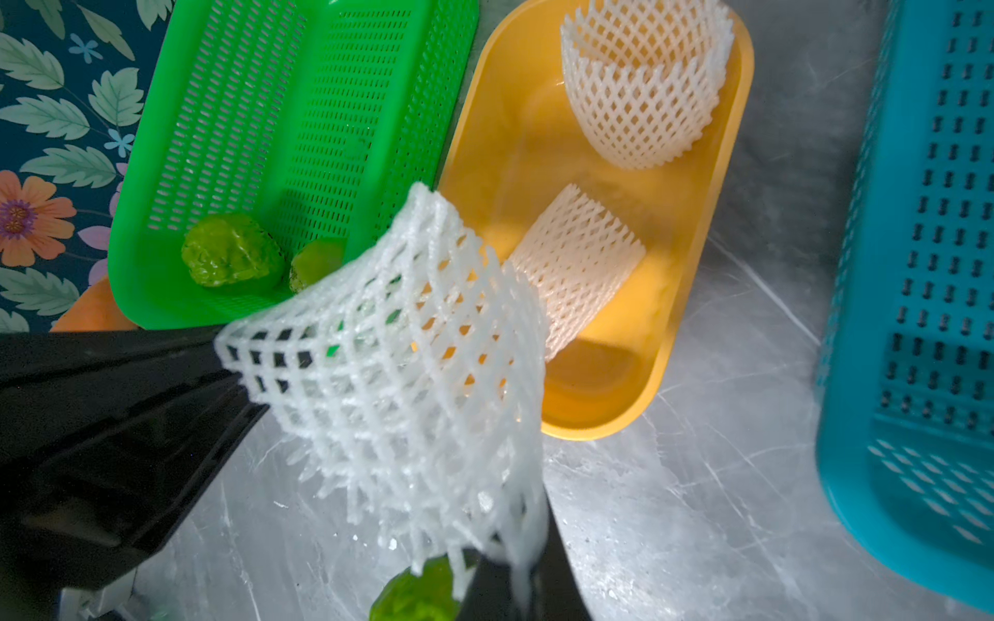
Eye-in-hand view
the blue basket located at x=906, y=378 distance from fingertips: 0.240 m
pre-approach fingertip alignment for the yellow tray located at x=519, y=151: right: 0.003 m, then up: 0.064 m
vertical gripper jog to the green basket located at x=302, y=98 in wrist frame: up: 0.105 m
lens-to-green basket located at x=302, y=98 distance: 0.372 m
side shift to align with the green basket located at x=302, y=98: left: 0.230 m
